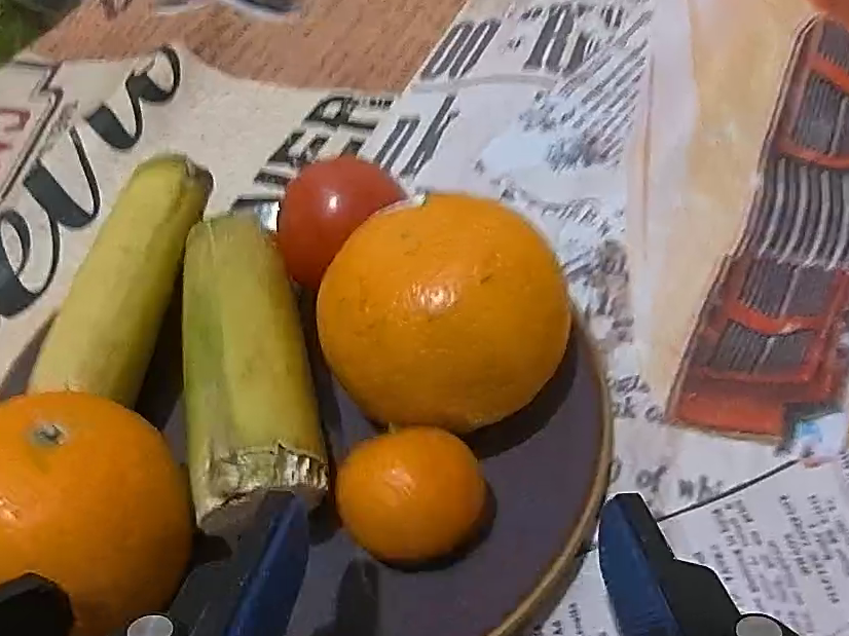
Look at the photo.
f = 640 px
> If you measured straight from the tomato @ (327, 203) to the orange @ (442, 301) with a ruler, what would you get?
approx. 6.6 centimetres
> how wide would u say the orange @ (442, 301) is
approx. 6.3 centimetres
